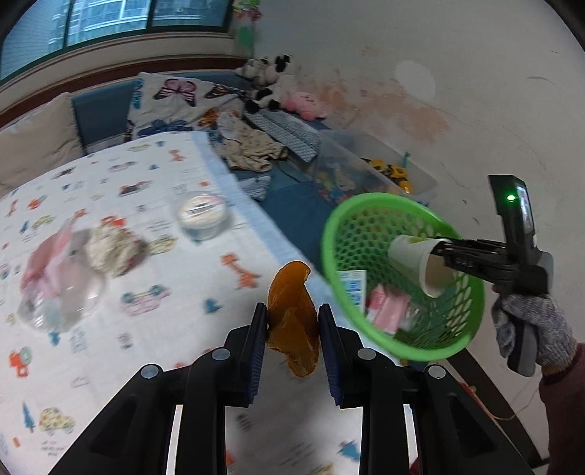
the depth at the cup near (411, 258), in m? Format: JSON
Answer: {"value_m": 0.256}
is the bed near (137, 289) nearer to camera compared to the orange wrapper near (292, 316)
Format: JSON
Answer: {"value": false}
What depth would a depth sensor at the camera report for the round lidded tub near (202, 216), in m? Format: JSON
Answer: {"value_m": 0.261}
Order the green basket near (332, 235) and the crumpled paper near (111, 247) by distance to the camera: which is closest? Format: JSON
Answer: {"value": "crumpled paper"}
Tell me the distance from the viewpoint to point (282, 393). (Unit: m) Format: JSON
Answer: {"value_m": 0.169}
